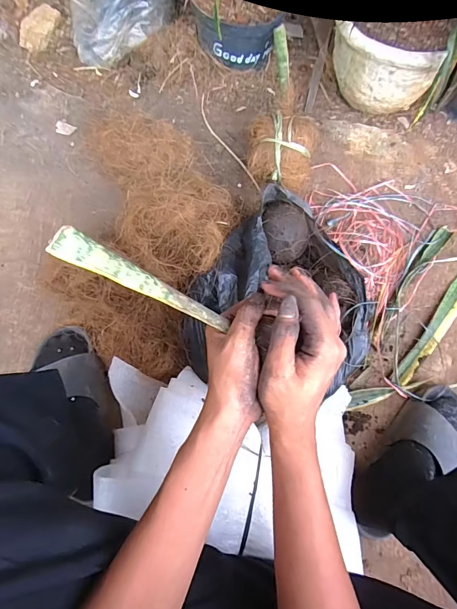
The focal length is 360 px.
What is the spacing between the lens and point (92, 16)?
68.4 centimetres

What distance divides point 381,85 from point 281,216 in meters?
0.299

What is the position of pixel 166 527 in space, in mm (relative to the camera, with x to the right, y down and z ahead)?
(-47, 169, 275)

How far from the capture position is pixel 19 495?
25.3 centimetres

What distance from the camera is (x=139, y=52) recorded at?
2.269 feet

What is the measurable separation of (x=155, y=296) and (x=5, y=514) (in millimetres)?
170

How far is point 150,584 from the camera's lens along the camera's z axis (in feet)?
0.876

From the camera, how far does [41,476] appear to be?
353mm

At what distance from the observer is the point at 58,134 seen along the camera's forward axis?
683mm

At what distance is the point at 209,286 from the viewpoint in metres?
0.491

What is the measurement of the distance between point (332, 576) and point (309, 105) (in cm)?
73.4

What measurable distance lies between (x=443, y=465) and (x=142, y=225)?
52.6 cm

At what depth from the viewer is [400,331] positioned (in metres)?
0.615

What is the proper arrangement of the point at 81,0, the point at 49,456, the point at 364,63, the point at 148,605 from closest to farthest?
1. the point at 148,605
2. the point at 49,456
3. the point at 364,63
4. the point at 81,0

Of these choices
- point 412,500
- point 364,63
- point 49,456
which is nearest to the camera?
point 49,456

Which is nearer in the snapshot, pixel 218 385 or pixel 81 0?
pixel 218 385

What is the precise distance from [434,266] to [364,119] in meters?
0.310

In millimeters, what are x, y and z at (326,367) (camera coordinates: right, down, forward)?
(78, 50, 289)

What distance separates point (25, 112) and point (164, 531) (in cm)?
76.3

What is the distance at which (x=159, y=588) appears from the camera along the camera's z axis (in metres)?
0.270

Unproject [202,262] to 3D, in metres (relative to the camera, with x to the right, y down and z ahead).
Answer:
(-0.035, -0.056, 0.487)

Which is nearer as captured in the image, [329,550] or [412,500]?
[329,550]

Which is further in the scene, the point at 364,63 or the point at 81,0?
the point at 81,0
